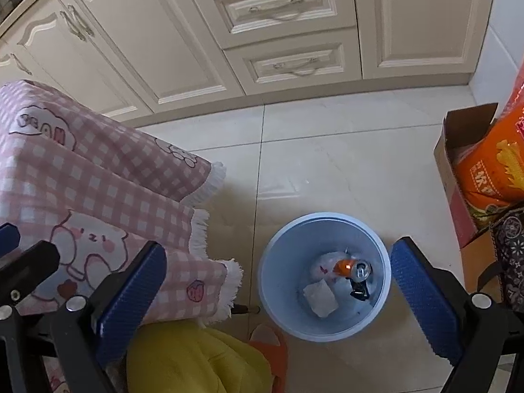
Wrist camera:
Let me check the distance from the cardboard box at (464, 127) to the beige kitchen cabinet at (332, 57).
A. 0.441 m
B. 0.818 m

A.

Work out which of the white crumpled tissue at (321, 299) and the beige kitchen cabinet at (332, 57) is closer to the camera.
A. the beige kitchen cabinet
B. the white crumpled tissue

B.

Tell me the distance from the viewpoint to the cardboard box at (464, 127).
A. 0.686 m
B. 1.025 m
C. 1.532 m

A.

